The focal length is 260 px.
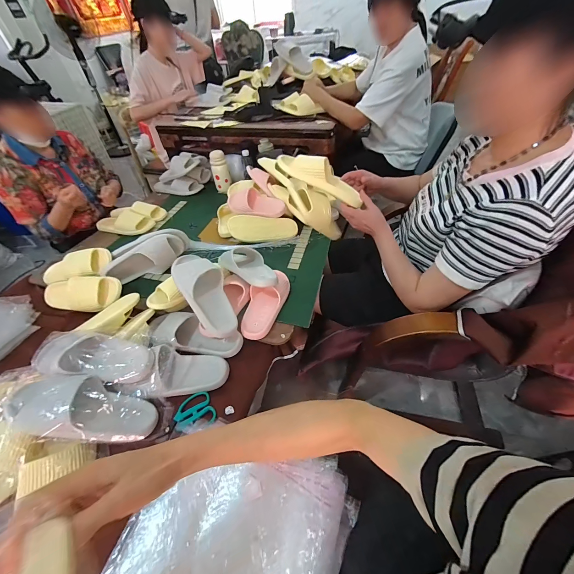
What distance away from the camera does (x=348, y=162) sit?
1631 millimetres

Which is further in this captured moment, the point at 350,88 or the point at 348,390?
the point at 350,88

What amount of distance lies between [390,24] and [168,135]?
4.086 ft

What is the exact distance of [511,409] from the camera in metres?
1.038

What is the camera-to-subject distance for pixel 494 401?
1067 millimetres

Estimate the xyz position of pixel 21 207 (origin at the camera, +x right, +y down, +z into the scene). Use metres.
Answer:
(-1.112, -0.333, 1.105)

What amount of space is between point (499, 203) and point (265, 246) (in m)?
0.724

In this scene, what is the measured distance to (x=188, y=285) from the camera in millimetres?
707

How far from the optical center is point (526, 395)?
2.424ft

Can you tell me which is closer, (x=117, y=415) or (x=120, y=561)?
(x=120, y=561)

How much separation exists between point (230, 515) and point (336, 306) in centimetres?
60.2

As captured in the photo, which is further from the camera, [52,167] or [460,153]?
[52,167]

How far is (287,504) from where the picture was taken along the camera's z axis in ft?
1.441

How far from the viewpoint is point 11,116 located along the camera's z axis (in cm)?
101.8

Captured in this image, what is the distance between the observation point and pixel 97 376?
0.592 metres

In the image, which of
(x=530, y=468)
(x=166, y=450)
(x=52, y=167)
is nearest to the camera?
(x=530, y=468)

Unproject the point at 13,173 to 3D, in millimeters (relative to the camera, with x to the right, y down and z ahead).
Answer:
(-1094, -452, 1055)

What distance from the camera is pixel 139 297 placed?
77.5 centimetres

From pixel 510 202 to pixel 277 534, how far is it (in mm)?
686

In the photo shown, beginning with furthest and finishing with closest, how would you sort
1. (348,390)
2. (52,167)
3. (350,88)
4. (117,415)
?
1. (350,88)
2. (52,167)
3. (348,390)
4. (117,415)

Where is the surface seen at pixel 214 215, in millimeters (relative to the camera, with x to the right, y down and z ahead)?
(-342, -337, 1240)

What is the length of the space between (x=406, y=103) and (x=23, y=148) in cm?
169.4

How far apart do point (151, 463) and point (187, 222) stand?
1.127 m
